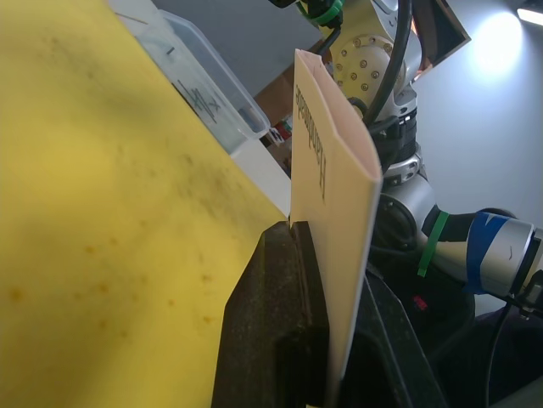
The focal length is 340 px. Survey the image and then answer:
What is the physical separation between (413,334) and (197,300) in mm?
190

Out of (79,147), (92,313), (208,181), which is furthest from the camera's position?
(208,181)

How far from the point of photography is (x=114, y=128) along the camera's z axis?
266 millimetres

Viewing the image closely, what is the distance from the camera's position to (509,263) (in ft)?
0.89

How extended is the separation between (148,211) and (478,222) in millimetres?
279

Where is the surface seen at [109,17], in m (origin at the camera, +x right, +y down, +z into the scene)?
(-0.184, -0.213, 0.383)

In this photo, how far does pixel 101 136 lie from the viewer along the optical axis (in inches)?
9.81

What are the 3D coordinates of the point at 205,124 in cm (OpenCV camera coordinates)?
(-8.4, -10.2, 43.9)

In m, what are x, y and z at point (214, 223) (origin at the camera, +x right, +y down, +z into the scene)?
(-0.051, 0.019, 0.309)

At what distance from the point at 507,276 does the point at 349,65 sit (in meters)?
0.22

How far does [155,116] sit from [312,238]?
30.3 cm

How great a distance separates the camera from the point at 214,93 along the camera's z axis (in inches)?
16.95

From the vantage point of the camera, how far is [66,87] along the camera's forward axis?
249mm

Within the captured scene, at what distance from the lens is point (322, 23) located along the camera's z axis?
273 millimetres

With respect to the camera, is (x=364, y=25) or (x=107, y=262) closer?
(x=107, y=262)

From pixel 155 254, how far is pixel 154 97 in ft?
0.66

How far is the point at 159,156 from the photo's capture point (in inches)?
11.63

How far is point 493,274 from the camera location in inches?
10.99

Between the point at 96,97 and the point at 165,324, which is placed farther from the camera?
the point at 96,97

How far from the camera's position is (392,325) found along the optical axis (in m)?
0.06

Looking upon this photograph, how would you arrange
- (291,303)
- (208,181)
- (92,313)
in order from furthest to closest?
(208,181), (92,313), (291,303)

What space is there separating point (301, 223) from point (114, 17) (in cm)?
43.5

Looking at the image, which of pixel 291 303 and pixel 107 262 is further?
pixel 107 262
